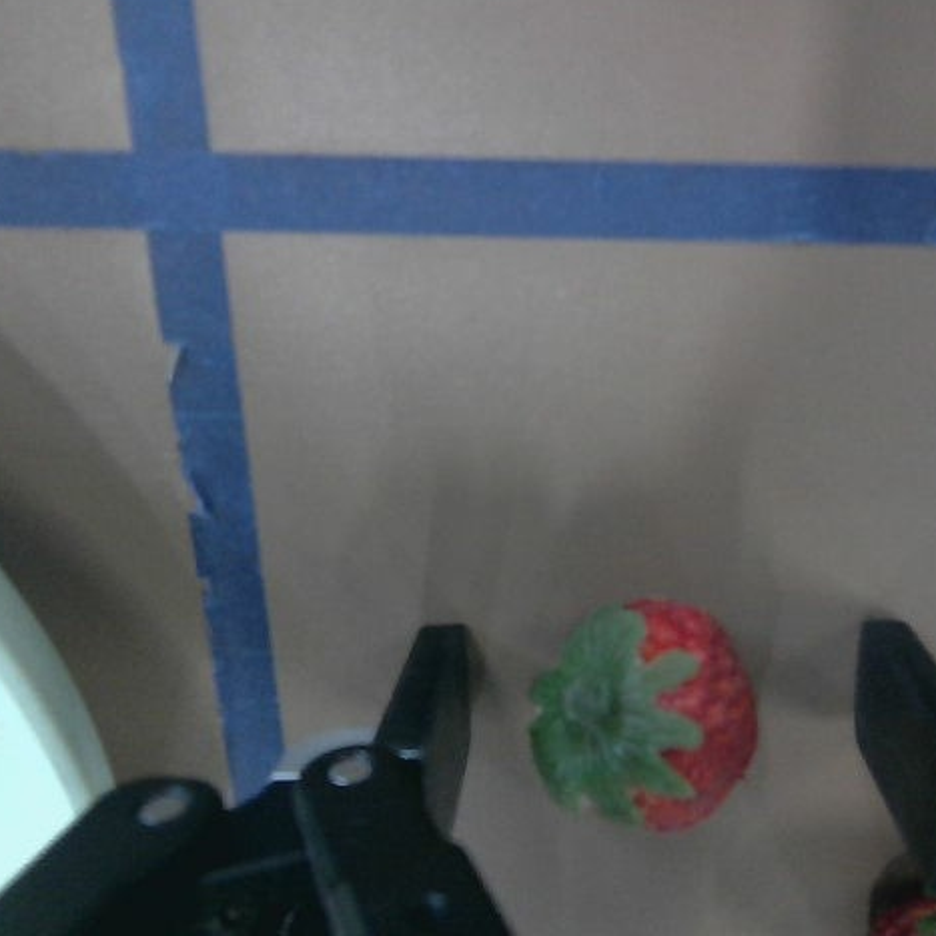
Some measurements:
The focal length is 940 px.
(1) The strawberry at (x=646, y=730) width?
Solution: That'd be about 3.0 centimeters.
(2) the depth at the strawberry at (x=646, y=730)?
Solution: 11.9 centimeters.
